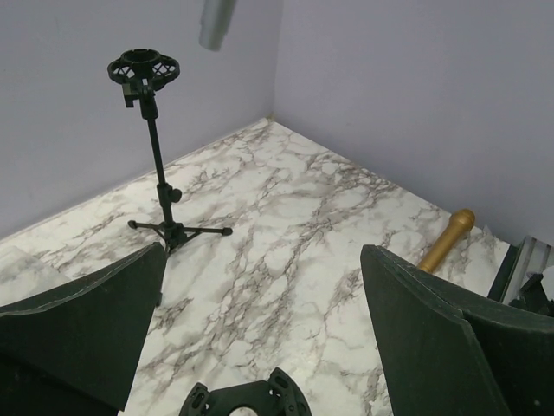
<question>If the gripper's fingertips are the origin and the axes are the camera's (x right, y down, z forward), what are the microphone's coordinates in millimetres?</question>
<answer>(-54, -208, 198)</answer>
